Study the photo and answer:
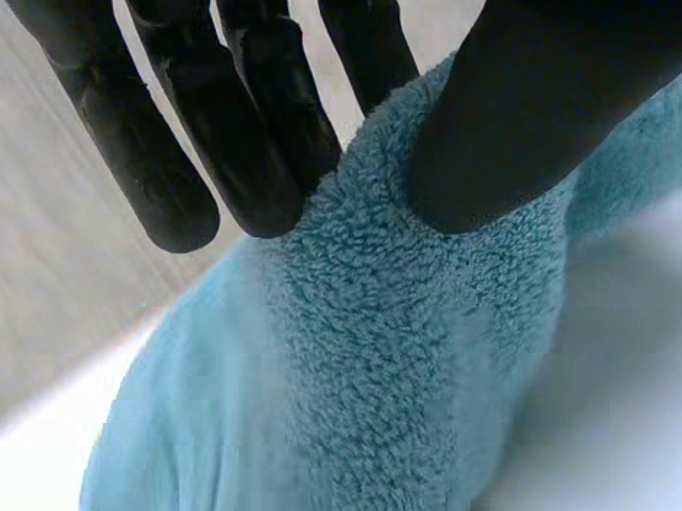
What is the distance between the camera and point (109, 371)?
603 mm

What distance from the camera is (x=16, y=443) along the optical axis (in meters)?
0.55

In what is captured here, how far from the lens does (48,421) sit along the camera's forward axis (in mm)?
554

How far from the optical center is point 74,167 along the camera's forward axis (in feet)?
2.11

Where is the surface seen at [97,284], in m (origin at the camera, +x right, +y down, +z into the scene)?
(-0.285, 0.034, 0.660)

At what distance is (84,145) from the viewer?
2.122ft

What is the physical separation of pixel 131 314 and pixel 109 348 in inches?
1.78

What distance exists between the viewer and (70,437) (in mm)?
489

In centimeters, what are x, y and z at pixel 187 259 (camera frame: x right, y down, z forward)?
(-19.3, 0.5, 71.2)

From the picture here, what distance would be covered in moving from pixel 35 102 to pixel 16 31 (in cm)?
7.8

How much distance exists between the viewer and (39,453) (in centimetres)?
49.1

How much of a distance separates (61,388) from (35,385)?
0.03m

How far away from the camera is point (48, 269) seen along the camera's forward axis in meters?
0.63

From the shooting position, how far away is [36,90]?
2.034 feet

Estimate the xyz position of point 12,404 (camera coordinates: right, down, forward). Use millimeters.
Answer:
(-363, 165, 621)
